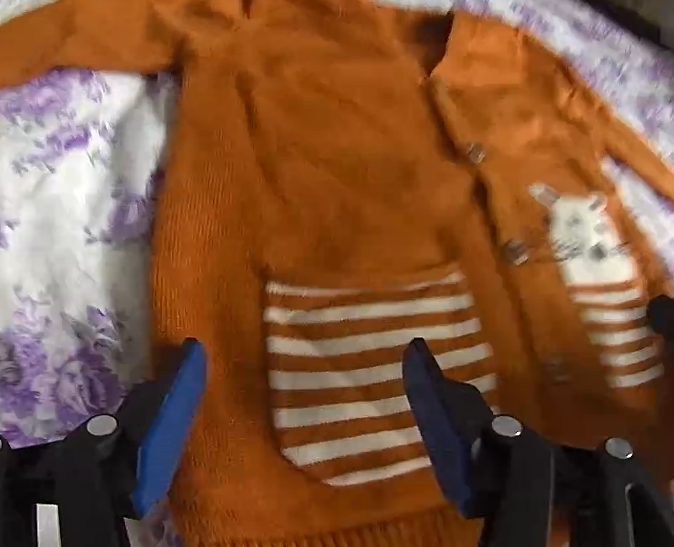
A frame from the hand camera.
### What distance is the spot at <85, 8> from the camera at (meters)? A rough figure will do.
0.19 meters

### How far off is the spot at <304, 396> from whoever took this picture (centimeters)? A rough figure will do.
13 centimeters

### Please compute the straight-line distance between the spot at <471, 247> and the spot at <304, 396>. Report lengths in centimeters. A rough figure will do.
10 centimeters

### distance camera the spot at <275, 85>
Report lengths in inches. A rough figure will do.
8 inches

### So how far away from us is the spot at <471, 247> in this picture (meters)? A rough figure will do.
0.18 meters

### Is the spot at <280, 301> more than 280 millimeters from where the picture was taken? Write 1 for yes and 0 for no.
0

